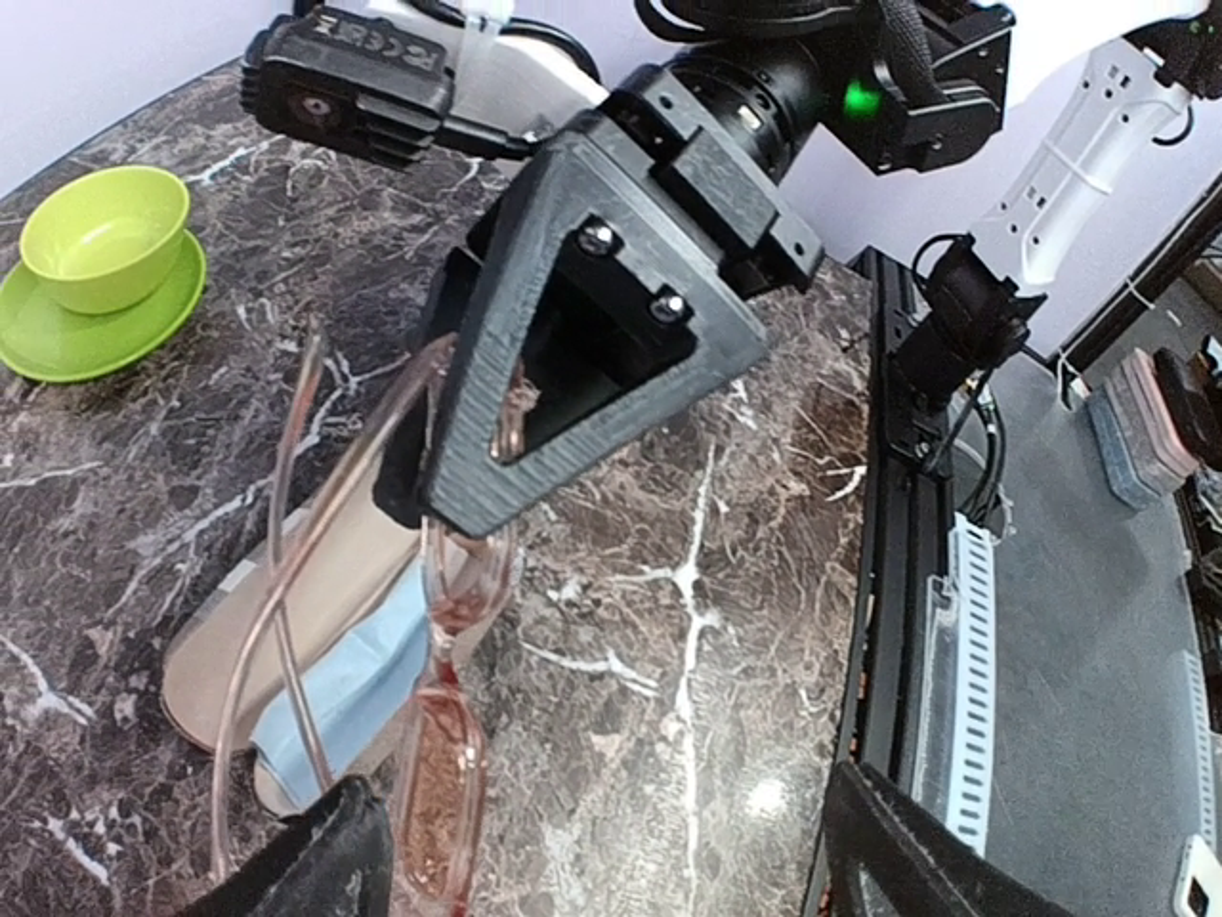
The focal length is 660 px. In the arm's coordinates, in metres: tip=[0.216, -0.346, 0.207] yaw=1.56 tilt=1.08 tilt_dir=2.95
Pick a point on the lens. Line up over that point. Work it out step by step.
Lens: at (443, 784)
Where the gripper would land: (465, 850)
Error right in the image ≈ -0.022 m
Error up in the image ≈ 0.009 m
Image right, in the arm's axes = (cos(yaw), sin(yaw)) = (cos(1.56), sin(1.56)) = (0.011, 1.000)
Image up, in the arm's axes = (-sin(yaw), cos(yaw)) = (-1.000, 0.011)
Move = error right · image right + error up · image up = -0.022 · (0.011, 1.000) + 0.009 · (-1.000, 0.011) = (-0.009, -0.022) m
New position = tip + move = (0.216, -0.346) + (-0.009, -0.022) = (0.207, -0.368) m
Length of the move = √((-0.009)² + (-0.022)²) = 0.024 m
Lined up before the move (within 0.02 m)? 0.024 ≥ 0.02, so no
